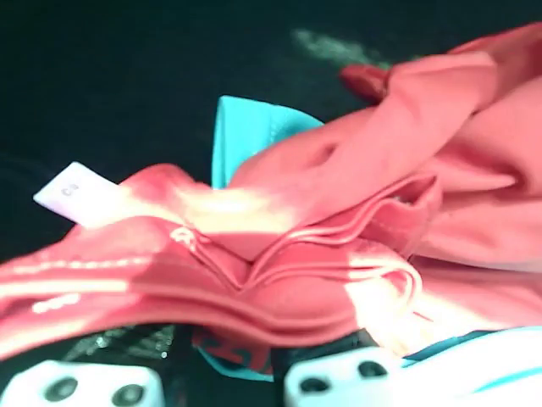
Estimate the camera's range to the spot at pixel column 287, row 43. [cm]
about 17.3 cm
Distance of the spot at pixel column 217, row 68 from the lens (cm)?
about 17.4 cm
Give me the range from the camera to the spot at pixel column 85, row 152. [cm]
about 17.9 cm
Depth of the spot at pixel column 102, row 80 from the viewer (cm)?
about 17.3 cm
